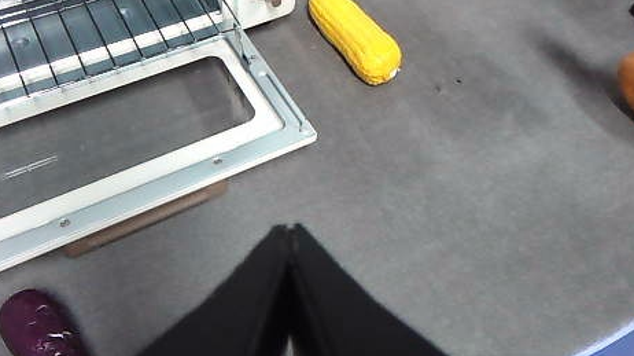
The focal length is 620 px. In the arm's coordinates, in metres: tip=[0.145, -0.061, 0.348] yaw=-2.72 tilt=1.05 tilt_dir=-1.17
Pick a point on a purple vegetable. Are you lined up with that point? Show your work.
Purple vegetable: at (41, 329)
Going straight down, the gripper lands: below the image
Gap right in the image ≈ -0.156 m
Gap up in the image ≈ 0.102 m
Image right, in the arm's axes = (cos(yaw), sin(yaw)) = (cos(-2.72), sin(-2.72)) = (-0.912, -0.409)
Image up, in the arm's axes = (-sin(yaw), cos(yaw)) = (0.409, -0.912)
Move = gap right × image right + gap up × image up = -0.156 × (-0.912, -0.409) + 0.102 × (0.409, -0.912) = (0.184, -0.029) m
Goal = tip + move = (0.145, -0.061) + (0.184, -0.029) = (0.329, -0.090) m
Distance to move = √(0.184² + (-0.029)²) = 0.186 m
Lined up (within 0.02 m)? 0.186 ≥ 0.02, so no
